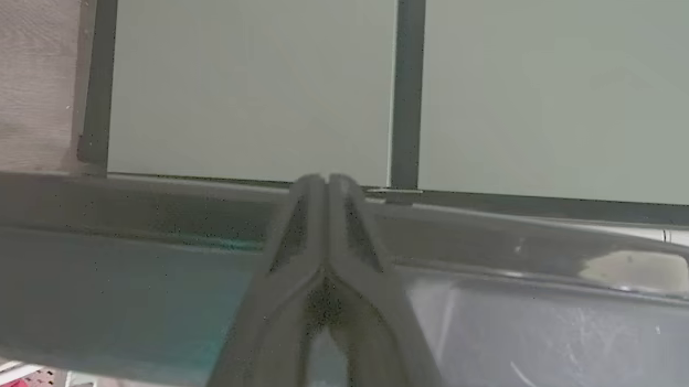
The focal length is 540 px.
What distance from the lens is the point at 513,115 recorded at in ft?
1.750

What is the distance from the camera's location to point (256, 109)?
0.611 meters

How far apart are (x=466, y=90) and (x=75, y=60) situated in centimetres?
57.7

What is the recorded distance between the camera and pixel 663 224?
19.98 inches

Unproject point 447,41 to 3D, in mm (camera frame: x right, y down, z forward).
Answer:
(106, -158, 549)

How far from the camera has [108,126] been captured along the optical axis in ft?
2.187

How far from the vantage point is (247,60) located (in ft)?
2.003

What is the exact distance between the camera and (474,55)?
54.2cm

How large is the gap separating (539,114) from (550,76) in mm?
38

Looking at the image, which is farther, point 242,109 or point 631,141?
point 242,109

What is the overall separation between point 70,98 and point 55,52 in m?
0.068

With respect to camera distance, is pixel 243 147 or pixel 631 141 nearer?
pixel 631 141

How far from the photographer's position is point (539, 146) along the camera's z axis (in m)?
0.527

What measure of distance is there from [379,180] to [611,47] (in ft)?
0.854

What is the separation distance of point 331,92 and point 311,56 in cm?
4.6

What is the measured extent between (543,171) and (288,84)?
0.285m

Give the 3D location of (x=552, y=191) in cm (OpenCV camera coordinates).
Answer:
(20.1, -0.3, 52.2)

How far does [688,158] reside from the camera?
490mm

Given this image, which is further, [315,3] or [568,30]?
[315,3]

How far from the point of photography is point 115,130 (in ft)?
2.182

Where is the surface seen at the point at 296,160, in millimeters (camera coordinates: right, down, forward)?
(-53, -38, 603)
